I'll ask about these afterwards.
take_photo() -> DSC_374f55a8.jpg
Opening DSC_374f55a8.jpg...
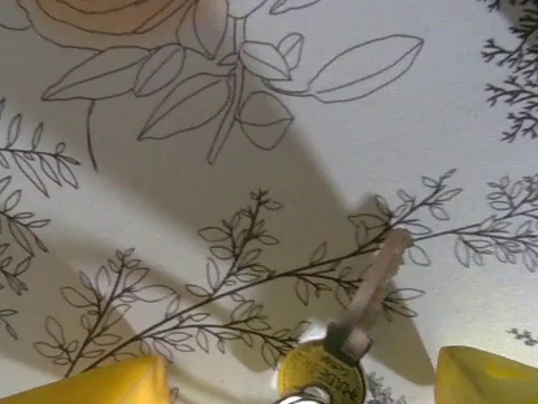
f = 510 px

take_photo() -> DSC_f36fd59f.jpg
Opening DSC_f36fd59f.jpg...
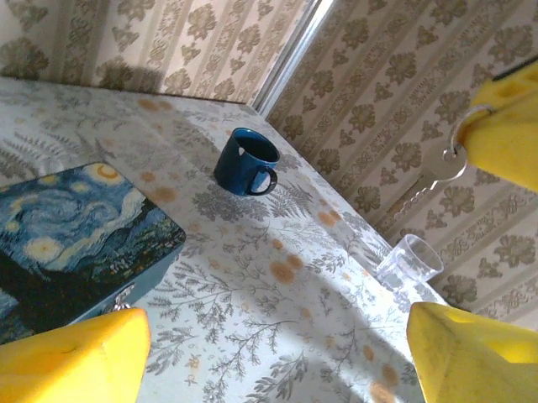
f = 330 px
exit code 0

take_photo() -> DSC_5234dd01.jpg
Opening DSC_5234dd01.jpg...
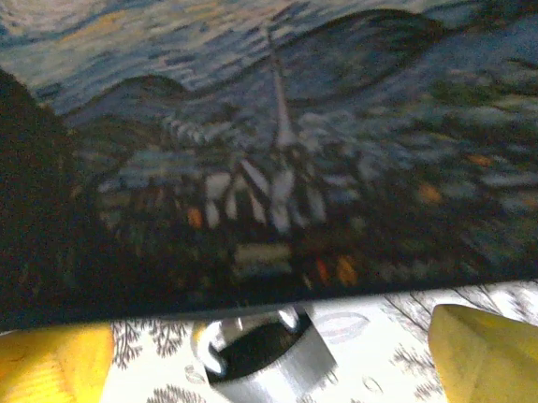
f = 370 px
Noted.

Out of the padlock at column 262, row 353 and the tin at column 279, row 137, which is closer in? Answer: The tin
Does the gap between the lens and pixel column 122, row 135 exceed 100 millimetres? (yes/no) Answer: No
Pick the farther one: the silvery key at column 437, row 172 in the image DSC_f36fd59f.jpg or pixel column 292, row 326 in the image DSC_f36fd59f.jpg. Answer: Pixel column 292, row 326 in the image DSC_f36fd59f.jpg
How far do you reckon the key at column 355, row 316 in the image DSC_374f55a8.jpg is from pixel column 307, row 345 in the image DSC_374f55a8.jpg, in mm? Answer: 10 millimetres
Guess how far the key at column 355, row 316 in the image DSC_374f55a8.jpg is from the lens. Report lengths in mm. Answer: 92 millimetres
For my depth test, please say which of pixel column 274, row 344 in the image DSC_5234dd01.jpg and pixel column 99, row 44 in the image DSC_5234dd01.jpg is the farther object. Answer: Pixel column 274, row 344 in the image DSC_5234dd01.jpg
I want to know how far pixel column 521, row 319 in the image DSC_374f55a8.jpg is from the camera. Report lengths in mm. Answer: 92 millimetres
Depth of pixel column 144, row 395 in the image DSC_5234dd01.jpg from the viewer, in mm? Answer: 119 millimetres
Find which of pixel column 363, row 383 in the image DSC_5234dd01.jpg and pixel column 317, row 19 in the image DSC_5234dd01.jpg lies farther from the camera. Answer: Pixel column 363, row 383 in the image DSC_5234dd01.jpg
